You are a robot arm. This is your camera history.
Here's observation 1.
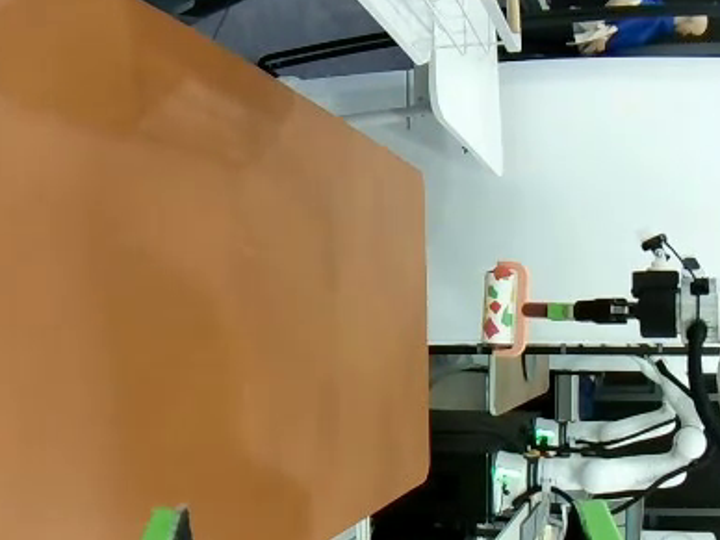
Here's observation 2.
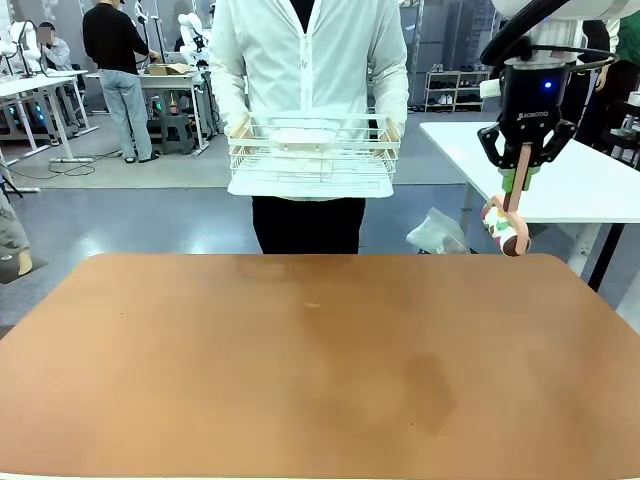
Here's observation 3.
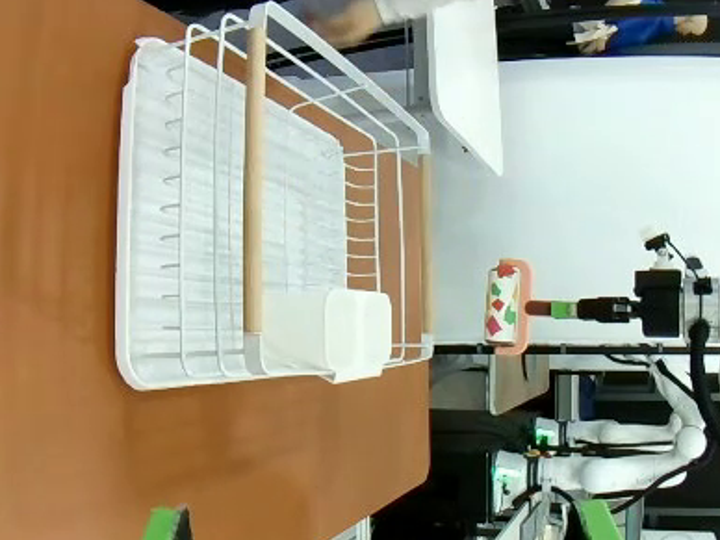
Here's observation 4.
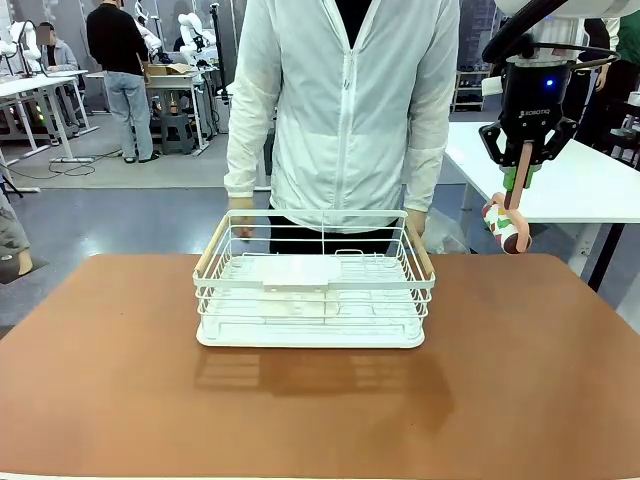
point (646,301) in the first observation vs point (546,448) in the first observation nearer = point (646,301) in the first observation
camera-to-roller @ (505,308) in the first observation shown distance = 925 millimetres
